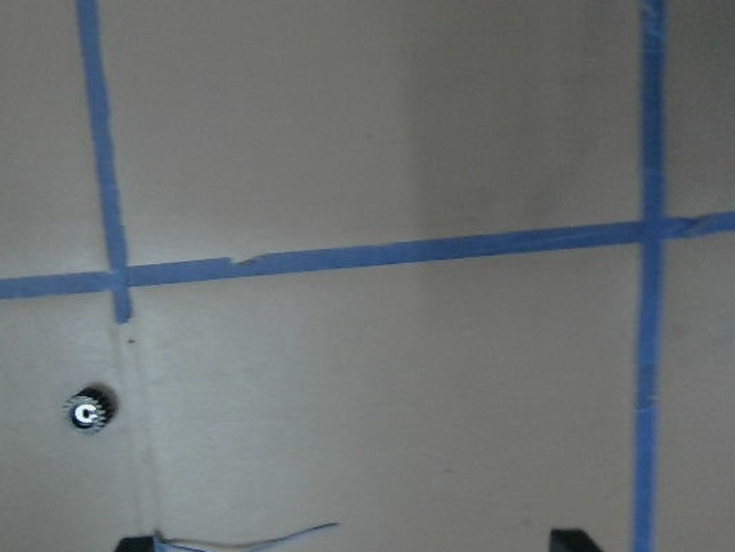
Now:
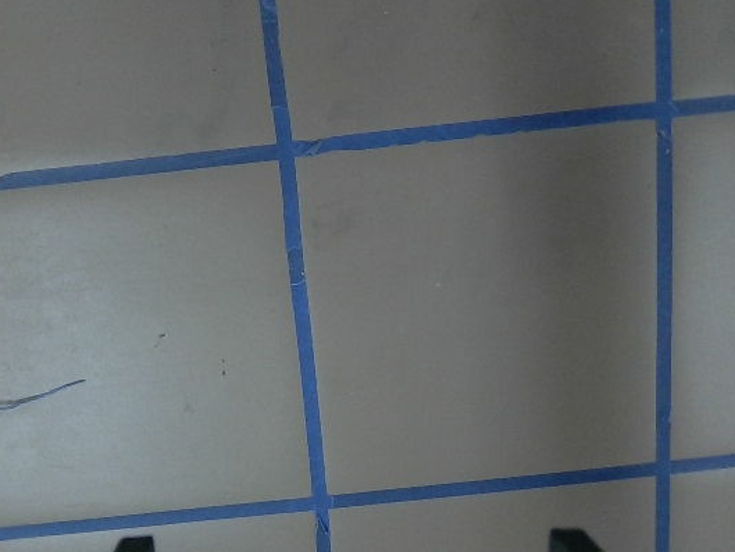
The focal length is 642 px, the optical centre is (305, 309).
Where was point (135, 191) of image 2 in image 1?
[433, 281]
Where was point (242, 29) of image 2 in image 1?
[610, 62]
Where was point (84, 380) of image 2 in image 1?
[337, 523]
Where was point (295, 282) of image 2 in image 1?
[642, 409]
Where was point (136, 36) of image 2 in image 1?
[458, 70]
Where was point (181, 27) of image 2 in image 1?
[523, 57]
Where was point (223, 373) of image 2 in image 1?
[526, 523]
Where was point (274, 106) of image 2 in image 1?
[643, 170]
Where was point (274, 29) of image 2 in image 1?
[656, 62]
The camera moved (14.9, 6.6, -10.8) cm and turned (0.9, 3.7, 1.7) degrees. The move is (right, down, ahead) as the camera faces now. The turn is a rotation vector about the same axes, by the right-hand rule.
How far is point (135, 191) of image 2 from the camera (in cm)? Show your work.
Match in image 1: (433, 281)
Lens distortion: small
Without the rotation = (433, 281) rotated by (-0.9, -3.7, -1.7) degrees = (390, 288)
Parallax in x = 390 - 135 = 255 px
Pixels from centre = 390 - 305 = 85 px
Depth = (focal length * move right - pixels from centre * move ahead) / parallax = (642 * 14.9 - 85 * (-10.8)) / 255 = (9565.8 - (-918)) / 255 = 10483.8 / 255 = 41.1 cm
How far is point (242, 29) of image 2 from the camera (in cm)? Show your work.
Match in image 1: (610, 62)
Lens distortion: small
Without the rotation = (610, 62) rotated by (-0.9, -3.7, -1.7) degrees = (552, 72)
Parallax in x = 552 - 242 = 310 px
Pixels from centre = 552 - 305 = 247 px
Depth = (focal length * move right - pixels from centre * move ahead) / parallax = (642 * 14.9 - 247 * (-10.8)) / 310 = (9565.8 - (-2667.6)) / 310 = 12233.4 / 310 = 39.5 cm
